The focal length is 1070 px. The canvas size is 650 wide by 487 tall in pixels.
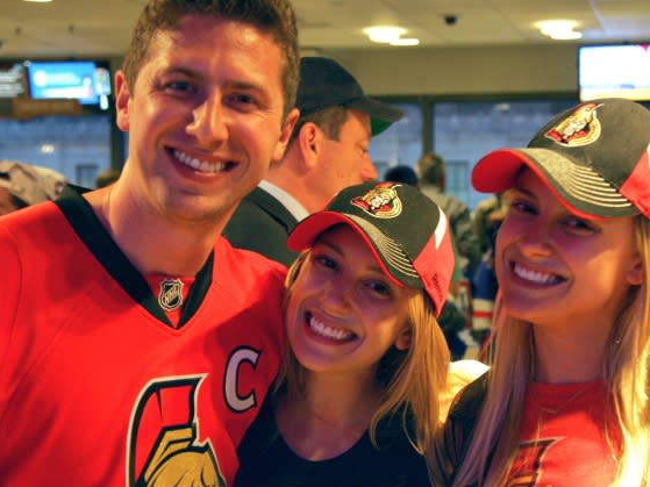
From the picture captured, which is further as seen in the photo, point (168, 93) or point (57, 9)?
point (57, 9)

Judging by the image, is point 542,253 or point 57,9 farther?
point 57,9

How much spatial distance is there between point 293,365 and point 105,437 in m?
0.49

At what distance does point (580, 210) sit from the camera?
1.59m

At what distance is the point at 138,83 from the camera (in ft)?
6.05

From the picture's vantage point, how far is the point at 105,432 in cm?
165

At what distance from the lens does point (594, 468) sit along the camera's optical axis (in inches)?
63.6

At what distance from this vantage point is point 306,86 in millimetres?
3028

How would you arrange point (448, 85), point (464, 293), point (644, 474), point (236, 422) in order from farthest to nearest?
1. point (448, 85)
2. point (464, 293)
3. point (236, 422)
4. point (644, 474)

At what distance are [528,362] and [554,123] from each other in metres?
0.41

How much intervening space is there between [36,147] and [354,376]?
9.52 metres

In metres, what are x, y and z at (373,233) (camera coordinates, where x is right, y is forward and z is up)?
(0.09, 1.92, 0.02)

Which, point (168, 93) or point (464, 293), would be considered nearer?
point (168, 93)

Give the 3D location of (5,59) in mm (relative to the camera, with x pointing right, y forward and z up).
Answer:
(-3060, 10397, 1760)

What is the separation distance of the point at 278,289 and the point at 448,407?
40 cm

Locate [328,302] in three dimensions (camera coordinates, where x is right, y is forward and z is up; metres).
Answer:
(0.01, 1.94, -0.11)

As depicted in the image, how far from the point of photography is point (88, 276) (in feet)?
5.60

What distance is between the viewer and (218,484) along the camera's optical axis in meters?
1.82

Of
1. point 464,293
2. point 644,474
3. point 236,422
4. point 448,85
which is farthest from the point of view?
point 448,85

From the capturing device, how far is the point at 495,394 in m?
1.78

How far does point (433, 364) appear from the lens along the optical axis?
2037 millimetres

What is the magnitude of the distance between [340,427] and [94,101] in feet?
26.3

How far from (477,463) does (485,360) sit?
1027 mm
